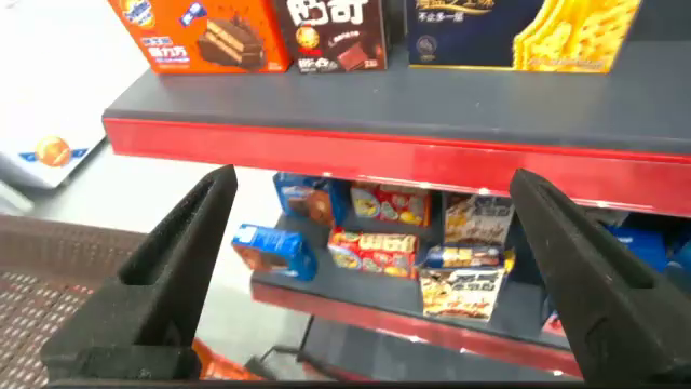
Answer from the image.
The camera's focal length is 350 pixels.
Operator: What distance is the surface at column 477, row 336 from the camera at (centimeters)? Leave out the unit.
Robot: 56.0
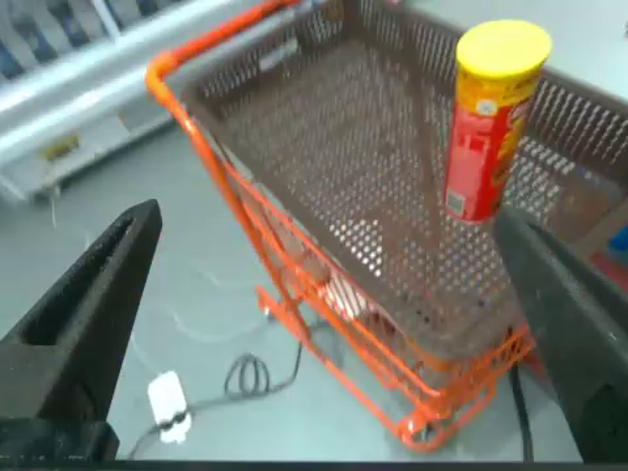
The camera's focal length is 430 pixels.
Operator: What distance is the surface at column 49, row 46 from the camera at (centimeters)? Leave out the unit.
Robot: 146.1
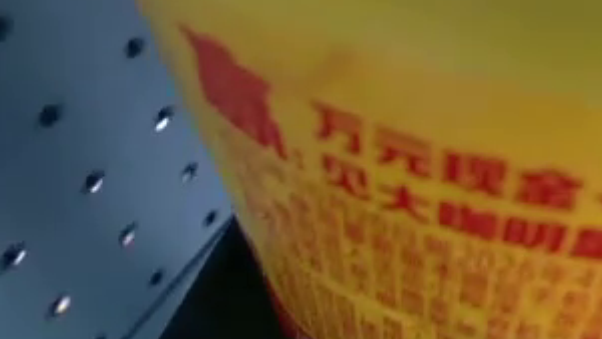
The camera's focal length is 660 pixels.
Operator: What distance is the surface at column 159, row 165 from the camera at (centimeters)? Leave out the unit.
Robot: 19.2
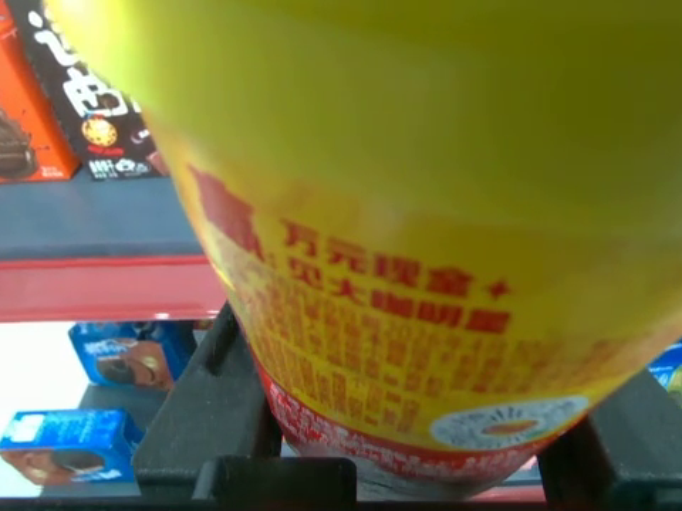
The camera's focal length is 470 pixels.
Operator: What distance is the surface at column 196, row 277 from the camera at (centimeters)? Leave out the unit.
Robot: 28.4
